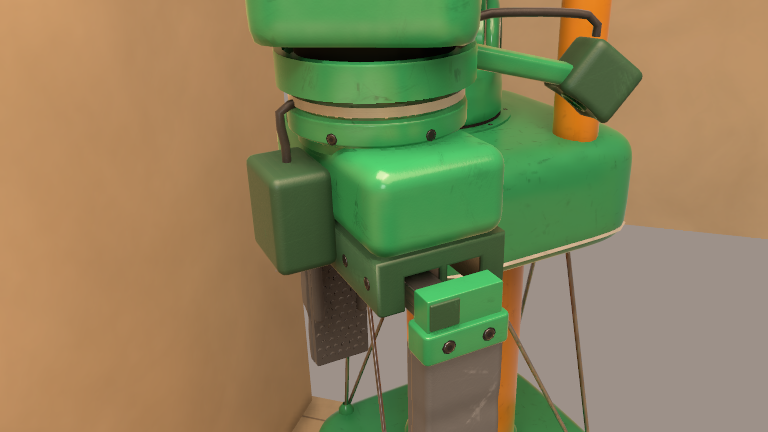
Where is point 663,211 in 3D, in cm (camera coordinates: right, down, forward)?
(101.2, -1.6, 248.6)

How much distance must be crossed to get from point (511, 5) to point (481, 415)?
7.566ft

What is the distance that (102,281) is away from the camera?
92.9 cm

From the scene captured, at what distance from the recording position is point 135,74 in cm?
94.9

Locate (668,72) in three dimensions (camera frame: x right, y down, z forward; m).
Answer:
(0.949, -0.479, 2.292)

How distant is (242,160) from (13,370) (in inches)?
22.04

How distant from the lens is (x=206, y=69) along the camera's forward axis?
1112mm

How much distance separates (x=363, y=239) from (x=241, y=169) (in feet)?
3.517

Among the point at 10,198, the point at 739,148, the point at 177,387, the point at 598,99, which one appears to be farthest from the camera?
the point at 739,148

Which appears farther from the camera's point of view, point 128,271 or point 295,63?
point 128,271

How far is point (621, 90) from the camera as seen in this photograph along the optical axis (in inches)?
10.03

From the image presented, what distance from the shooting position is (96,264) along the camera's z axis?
915 mm

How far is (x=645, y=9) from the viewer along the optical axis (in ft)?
7.339

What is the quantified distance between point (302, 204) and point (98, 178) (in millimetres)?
759

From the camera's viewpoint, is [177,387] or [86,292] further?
[177,387]

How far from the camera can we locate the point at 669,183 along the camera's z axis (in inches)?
96.03

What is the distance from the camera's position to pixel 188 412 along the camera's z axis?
1168 millimetres

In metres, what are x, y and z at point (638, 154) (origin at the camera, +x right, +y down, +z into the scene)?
(0.901, -0.218, 2.432)

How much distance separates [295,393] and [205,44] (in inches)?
33.54

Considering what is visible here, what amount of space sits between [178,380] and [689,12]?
193.1 cm

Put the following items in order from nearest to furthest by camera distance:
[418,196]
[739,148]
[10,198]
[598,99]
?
[418,196], [598,99], [10,198], [739,148]

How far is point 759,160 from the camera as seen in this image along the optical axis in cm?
231.3
